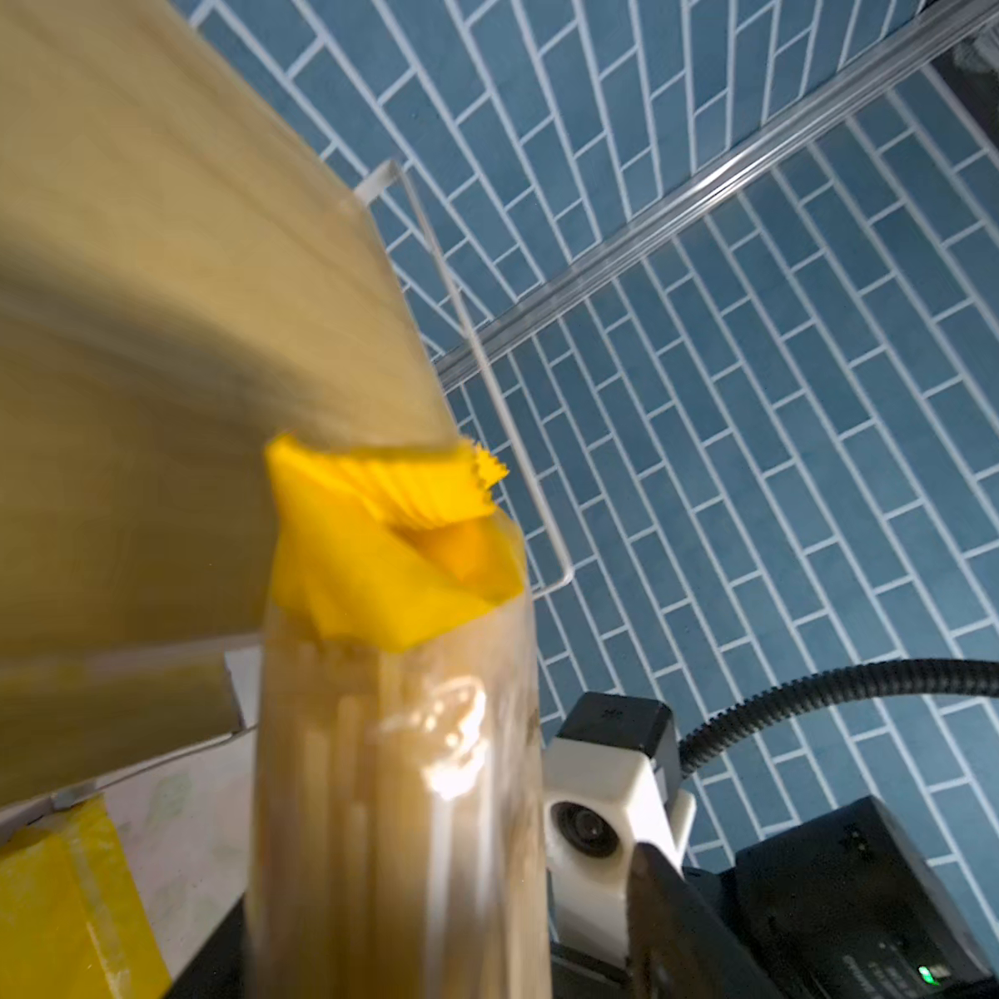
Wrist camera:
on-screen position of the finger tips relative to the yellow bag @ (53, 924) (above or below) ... above
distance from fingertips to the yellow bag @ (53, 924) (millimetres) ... 354
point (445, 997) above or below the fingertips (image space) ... below
